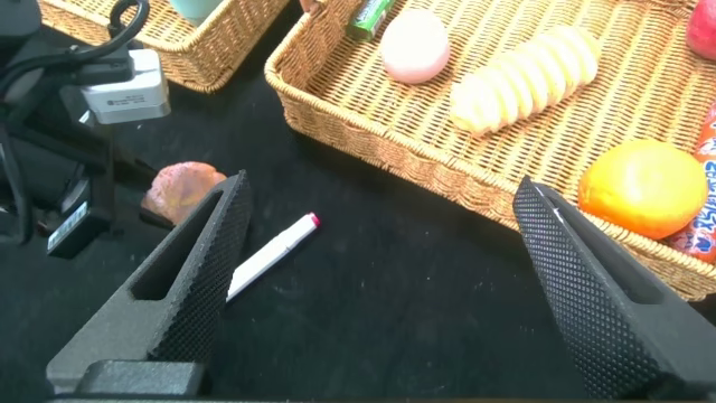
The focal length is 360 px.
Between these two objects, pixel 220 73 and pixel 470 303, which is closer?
pixel 470 303

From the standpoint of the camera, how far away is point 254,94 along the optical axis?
0.406 m

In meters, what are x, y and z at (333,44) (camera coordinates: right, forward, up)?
(-0.024, 0.399, 0.177)

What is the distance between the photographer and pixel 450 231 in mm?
327

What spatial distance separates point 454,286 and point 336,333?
0.108 meters

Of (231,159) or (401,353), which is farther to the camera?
(231,159)

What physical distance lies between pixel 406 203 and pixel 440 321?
109 mm

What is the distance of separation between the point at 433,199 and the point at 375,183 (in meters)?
0.057

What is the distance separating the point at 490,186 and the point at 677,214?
0.408ft

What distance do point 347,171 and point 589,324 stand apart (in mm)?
288

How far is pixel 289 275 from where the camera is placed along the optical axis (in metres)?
0.327

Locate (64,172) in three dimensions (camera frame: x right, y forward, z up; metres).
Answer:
(-0.194, 0.239, 0.021)

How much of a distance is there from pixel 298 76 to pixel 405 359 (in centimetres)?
28.3

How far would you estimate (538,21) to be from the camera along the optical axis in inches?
15.52

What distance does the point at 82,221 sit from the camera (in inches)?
8.90

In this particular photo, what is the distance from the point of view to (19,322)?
33.4 centimetres

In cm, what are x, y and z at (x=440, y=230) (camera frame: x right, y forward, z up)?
(7.6, 32.8, -2.2)

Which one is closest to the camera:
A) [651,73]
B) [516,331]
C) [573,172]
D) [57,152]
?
[57,152]

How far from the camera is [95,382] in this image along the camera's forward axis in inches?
2.42

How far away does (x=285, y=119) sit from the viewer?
1.251ft

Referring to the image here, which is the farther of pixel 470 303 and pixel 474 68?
pixel 474 68

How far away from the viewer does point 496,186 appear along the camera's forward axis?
268mm

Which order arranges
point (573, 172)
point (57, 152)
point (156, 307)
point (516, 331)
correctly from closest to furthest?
point (156, 307)
point (57, 152)
point (516, 331)
point (573, 172)
